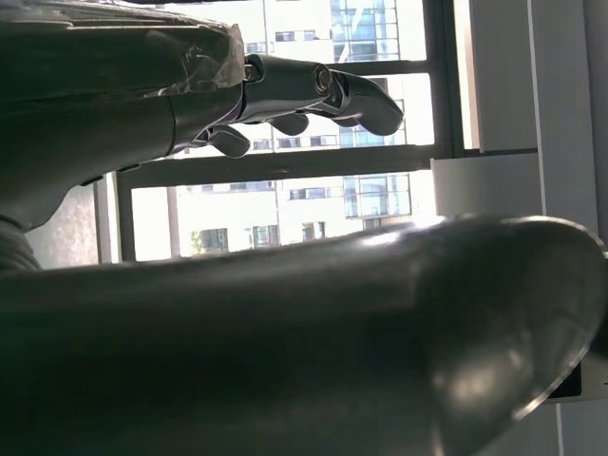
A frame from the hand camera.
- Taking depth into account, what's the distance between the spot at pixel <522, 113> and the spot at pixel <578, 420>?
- About 1.44 m.
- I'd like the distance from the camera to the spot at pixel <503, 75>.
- About 1.94 m.
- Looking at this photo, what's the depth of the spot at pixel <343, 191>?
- About 2.08 m.
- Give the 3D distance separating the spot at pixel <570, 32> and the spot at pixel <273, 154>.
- About 1.46 m.
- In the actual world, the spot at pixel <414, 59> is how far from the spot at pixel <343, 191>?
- About 0.74 m.
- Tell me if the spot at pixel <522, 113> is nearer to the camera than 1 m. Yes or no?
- No.
